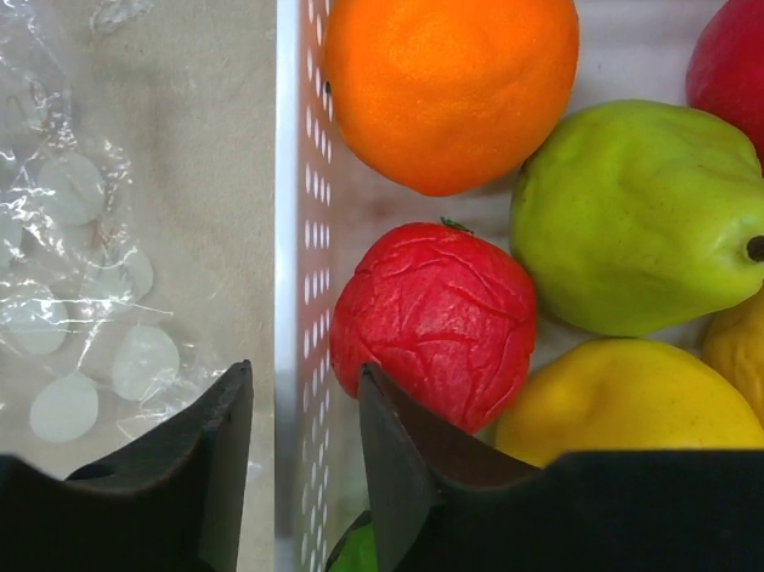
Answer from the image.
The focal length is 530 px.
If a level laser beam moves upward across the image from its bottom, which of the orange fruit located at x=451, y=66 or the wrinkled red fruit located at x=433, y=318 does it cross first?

the wrinkled red fruit

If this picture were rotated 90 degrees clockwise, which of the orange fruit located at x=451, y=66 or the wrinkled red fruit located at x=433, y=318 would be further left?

the wrinkled red fruit

